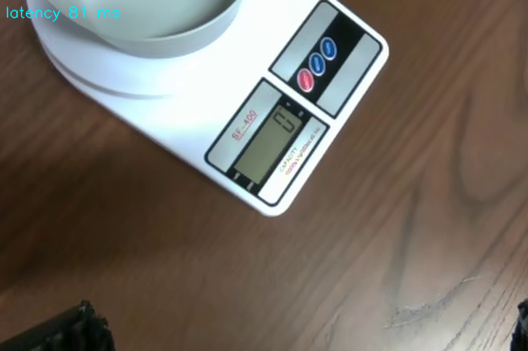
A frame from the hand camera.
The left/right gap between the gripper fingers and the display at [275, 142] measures 26 millimetres left.
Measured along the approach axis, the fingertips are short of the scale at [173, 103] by 193 millimetres.
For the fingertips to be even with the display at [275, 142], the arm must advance 194 millimetres.
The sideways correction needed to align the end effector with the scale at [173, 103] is 88 millimetres left.
